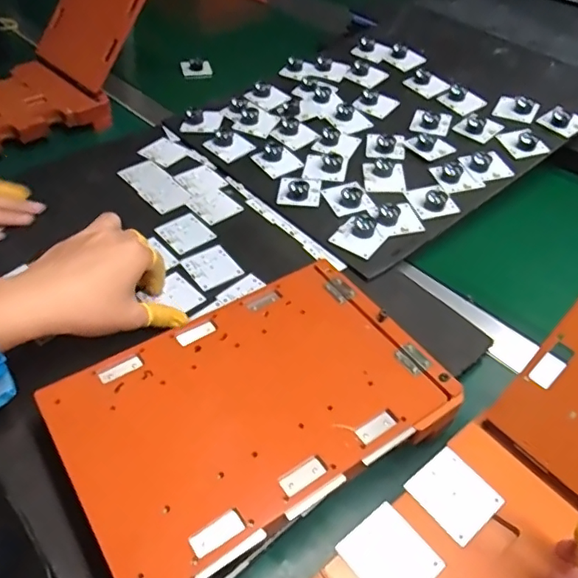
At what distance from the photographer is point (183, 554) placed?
0.961ft

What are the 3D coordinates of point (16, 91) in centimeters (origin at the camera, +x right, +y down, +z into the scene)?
(-34.8, -25.3, 68.1)

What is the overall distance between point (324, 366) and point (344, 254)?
0.543 ft

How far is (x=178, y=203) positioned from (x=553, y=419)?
0.41m

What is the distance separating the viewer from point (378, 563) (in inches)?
12.25

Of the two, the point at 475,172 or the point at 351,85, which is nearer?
the point at 475,172

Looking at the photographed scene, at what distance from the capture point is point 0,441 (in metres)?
0.37

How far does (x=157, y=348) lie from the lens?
388mm

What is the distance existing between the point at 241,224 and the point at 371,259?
5.53 inches

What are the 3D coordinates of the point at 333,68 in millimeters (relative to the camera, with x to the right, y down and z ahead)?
(62, -306, 739)

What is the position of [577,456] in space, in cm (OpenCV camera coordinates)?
(18.1, 10.5, 33.5)

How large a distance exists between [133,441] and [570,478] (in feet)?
0.91

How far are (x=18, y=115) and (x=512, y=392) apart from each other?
63.7 cm

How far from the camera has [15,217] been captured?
52.9cm

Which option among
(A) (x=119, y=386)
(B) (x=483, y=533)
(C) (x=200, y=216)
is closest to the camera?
(B) (x=483, y=533)

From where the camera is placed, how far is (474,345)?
1.494 feet

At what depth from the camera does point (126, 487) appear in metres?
0.32

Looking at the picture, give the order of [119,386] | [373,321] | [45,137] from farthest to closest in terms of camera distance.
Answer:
[45,137] > [373,321] > [119,386]

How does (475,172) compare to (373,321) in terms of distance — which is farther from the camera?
(475,172)

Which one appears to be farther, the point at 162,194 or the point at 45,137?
the point at 45,137

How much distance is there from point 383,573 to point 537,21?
35.50 inches

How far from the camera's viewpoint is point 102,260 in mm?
385

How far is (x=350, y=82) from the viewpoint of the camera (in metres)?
0.72
